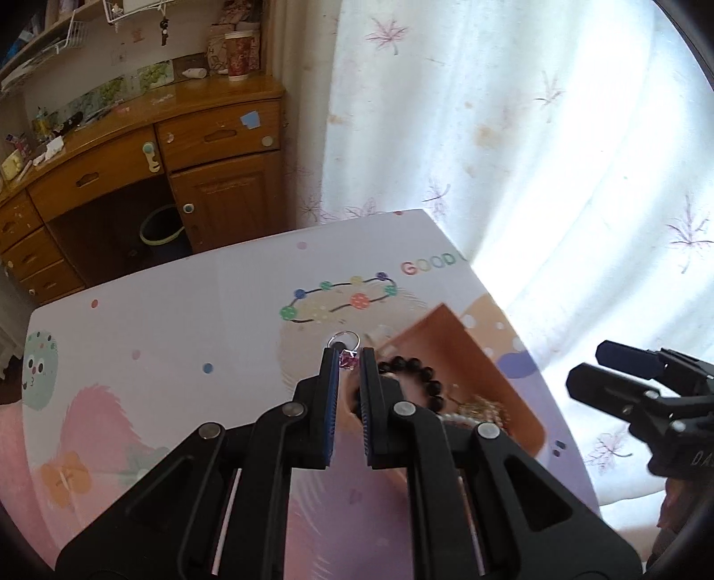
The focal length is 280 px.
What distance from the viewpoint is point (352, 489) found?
17.9cm

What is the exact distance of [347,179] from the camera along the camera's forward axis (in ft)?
1.548

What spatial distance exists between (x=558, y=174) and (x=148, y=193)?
1.217m

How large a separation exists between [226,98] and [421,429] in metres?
0.754

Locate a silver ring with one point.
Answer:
[344, 339]

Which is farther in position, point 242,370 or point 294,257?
point 294,257

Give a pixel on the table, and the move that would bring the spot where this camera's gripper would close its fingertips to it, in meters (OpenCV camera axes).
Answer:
(179, 320), offset (-0.181, 0.009, 0.118)

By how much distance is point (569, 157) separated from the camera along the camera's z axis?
19.7 cm

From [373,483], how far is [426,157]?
434mm

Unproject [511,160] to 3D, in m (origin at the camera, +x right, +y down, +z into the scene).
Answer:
(0.178, -0.130, 0.242)

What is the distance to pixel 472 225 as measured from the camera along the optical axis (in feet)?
1.081

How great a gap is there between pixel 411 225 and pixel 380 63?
258mm

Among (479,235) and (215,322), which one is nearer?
(215,322)

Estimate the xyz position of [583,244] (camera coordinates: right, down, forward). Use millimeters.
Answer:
(211, -32, 180)

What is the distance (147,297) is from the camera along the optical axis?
0.257 metres

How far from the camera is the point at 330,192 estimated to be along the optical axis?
1.652 feet

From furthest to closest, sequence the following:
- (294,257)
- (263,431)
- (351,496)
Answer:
(294,257) → (351,496) → (263,431)

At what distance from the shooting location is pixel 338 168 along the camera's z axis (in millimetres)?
455

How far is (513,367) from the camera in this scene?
26.5 centimetres
